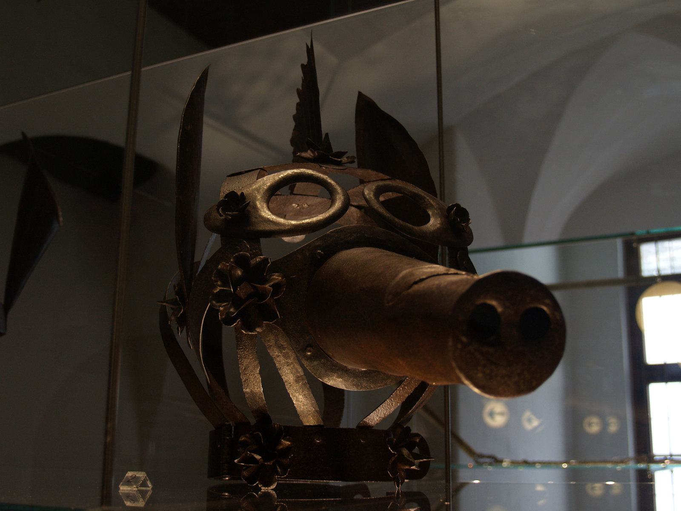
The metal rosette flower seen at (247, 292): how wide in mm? approx. 55 mm
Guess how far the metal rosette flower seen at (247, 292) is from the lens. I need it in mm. approx. 686 mm
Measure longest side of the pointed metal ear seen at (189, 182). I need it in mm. approx. 174 mm
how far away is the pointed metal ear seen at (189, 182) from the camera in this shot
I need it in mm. approx. 793 mm
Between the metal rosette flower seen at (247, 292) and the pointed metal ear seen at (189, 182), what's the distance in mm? approx. 144 mm
